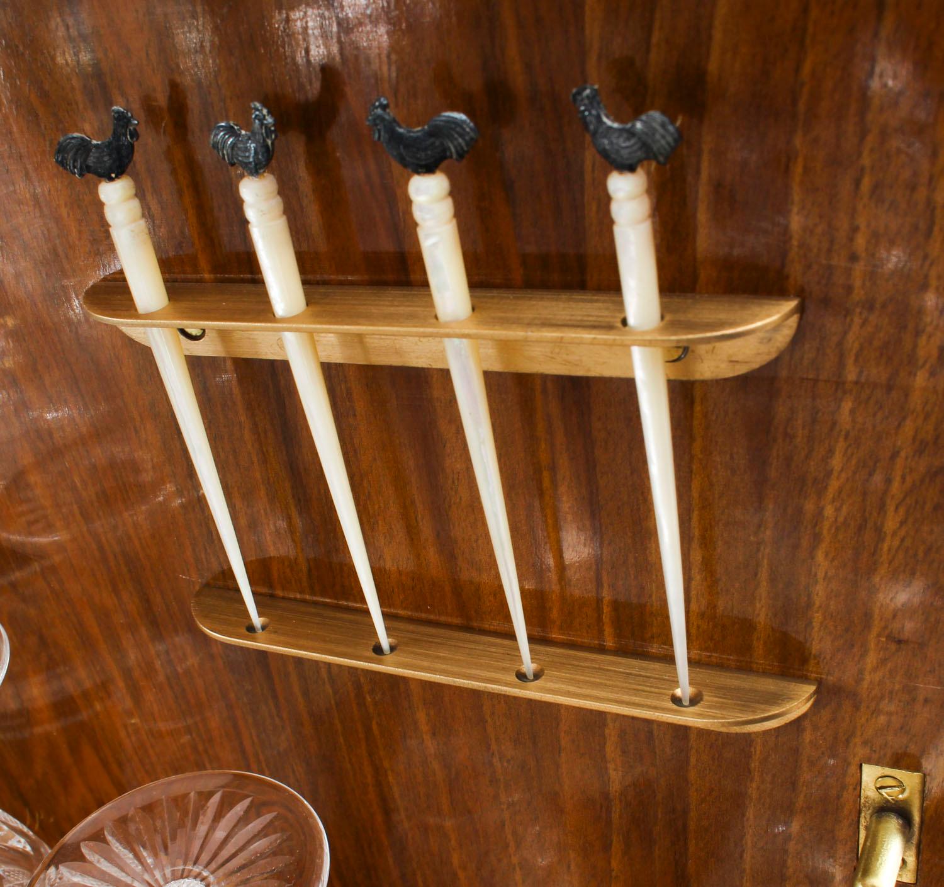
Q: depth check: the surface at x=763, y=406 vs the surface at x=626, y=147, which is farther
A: the surface at x=763, y=406
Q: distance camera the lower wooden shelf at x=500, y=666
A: 8.7 in
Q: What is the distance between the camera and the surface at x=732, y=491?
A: 7.7 in
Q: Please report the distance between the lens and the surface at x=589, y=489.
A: 8.1 in
